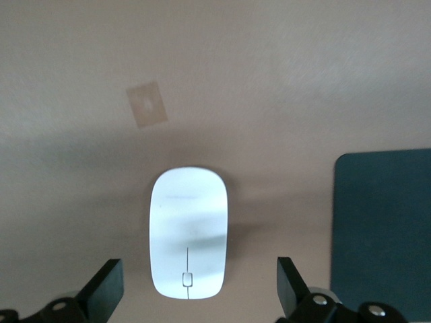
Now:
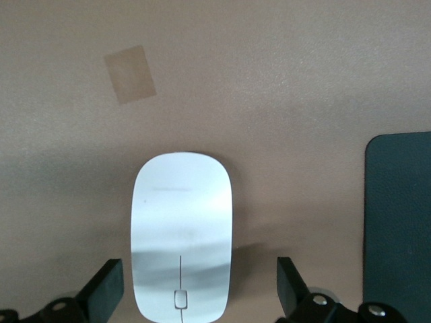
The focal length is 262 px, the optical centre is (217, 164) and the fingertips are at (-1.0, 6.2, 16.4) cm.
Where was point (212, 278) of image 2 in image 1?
[211, 264]
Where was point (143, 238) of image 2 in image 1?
[159, 234]
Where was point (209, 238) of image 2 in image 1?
[210, 234]
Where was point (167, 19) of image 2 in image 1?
[176, 61]
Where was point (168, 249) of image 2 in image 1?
[178, 242]
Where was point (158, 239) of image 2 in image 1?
[170, 234]
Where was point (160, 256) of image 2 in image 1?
[171, 247]
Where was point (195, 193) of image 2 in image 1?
[199, 200]
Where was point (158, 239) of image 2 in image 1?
[170, 235]
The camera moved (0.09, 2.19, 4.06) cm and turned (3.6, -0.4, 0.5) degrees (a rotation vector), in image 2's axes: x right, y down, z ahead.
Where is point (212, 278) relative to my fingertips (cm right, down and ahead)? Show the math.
Match in image 1: (211, 264)
Lens distortion: small
Corrected for the turn = (211, 264) rotated by (-3.6, 0.4, -0.5) degrees = (214, 283)
Parallax in y = 283 - 278 = 5 px, too small to triangulate
Depth by eye ≈ 15.4 cm
Right of the camera = (x - centre x) · depth / focal length = (212 - 217) · 15.4 / 262 = -0.3 cm
Down from the camera = (y - centre y) · depth / focal length = (278 - 164) · 15.4 / 262 = 6.7 cm
From the fingertips = (right, down, depth) - fingertips = (-0.3, 6.7, 15.4) - (-1.0, 6.2, 16.4) = (0.7, 0.5, -1.0) cm
Between the fingers? yes
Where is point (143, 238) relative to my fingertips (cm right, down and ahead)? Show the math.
Match in image 1: (159, 234)
Lens distortion: small
Corrected for the turn = (159, 234) rotated by (-3.6, 0.4, -0.5) degrees = (161, 252)
Parallax in x = 161 - 143 = 18 px
Pixels from centre = 161 - 217 = -56 px
Depth = (focal length · move right - pixels from centre · move ahead) / parallax = (262 · 0.09 - (-56) · 4.06) / 18 = (23.58 - (-227.36)) / 18 = 250.94 / 18 = 13.9 cm
Right of the camera = (x - centre x) · depth / focal length = (143 - 217) · 13.9 / 262 = -3.9 cm
Down from the camera = (y - centre y) · depth / focal length = (238 - 164) · 13.9 / 262 = 3.9 cm
From the fingertips = (right, down, depth) - fingertips = (-3.9, 3.9, 13.9) - (-1.0, 6.2, 16.4) = (-2.9, -2.3, -2.5) cm
Between the fingers? no
